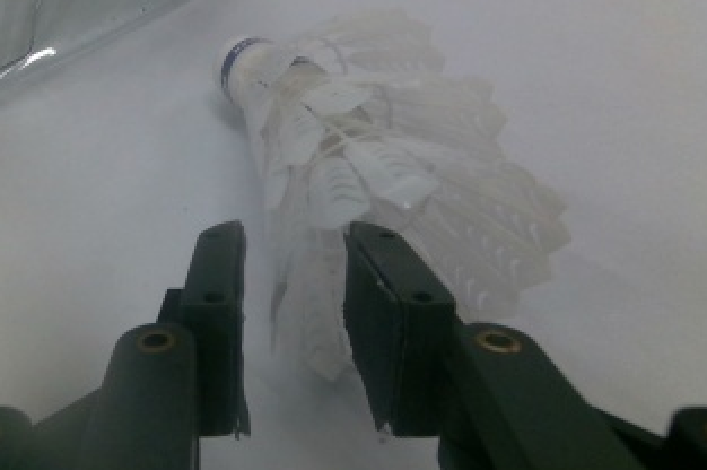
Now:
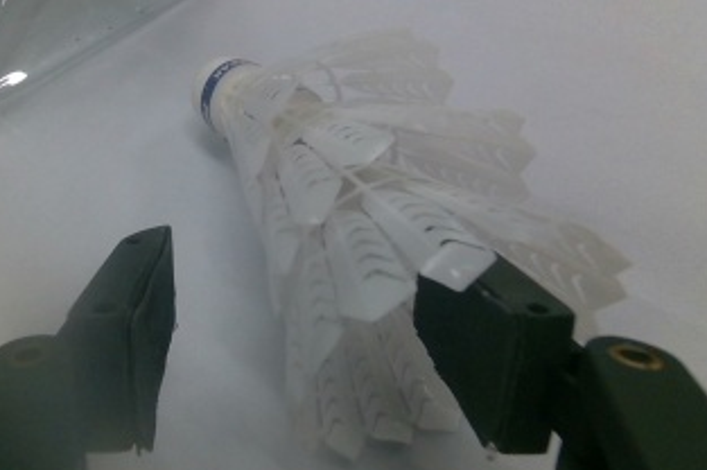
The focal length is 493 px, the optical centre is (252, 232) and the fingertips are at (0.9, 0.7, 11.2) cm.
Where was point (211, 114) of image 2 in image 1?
[229, 86]
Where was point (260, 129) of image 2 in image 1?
[270, 94]
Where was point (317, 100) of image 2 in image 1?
[321, 71]
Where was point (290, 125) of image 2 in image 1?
[294, 91]
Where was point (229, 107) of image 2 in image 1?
[244, 78]
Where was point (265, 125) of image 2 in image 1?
[270, 89]
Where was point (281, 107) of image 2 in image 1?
[284, 71]
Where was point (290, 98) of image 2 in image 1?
[292, 64]
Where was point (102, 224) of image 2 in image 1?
[128, 180]
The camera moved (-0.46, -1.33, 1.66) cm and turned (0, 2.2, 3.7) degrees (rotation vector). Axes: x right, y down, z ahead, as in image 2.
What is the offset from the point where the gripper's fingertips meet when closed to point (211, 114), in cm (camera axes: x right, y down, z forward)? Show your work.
Match in image 1: (229, 86)
Lens distortion: small
With the camera's turn undone = (229, 86) rotated by (0, -2.2, -3.7) degrees = (201, 88)
Shift in y = 88 - 114 = -26 px
Pixels from centre = 88 - 232 = -144 px
Depth = (focal length * move down - pixels from centre * move ahead) / shift = (493 * (-1.33) - (-144) * 1.66) / (-26) = (-655.69 - (-239.04)) / (-26) = -416.65 / (-26) = 16.0 cm
Right of the camera = (x - centre x) * depth / focal length = (211 - 252) * 16.0 / 493 = -1.3 cm
Down from the camera = (y - centre y) * depth / focal length = (114 - 232) * 16.0 / 493 = -3.8 cm
From the fingertips = (right, down, depth) - fingertips = (-1.3, -3.8, 16.0) - (0.9, 0.7, 11.2) = (-2.2, -4.5, 4.8) cm
Between the fingers? no
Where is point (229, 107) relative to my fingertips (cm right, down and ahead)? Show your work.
Match in image 1: (244, 78)
Lens distortion: small
With the camera's turn undone = (244, 78) rotated by (0, -2.2, -3.7) degrees = (215, 79)
Shift in y = 79 - 107 = -28 px
Pixels from centre = 79 - 232 = -153 px
Depth = (focal length * move down - pixels from centre * move ahead) / shift = (493 * (-1.33) - (-153) * 1.66) / (-28) = (-655.69 - (-253.98)) / (-28) = -401.71 / (-28) = 14.3 cm
Right of the camera = (x - centre x) * depth / focal length = (229 - 252) * 14.3 / 493 = -0.7 cm
Down from the camera = (y - centre y) * depth / focal length = (107 - 232) * 14.3 / 493 = -3.6 cm
From the fingertips = (right, down, depth) - fingertips = (-0.7, -3.6, 14.3) - (0.9, 0.7, 11.2) = (-1.6, -4.3, 3.1) cm
Between the fingers? no
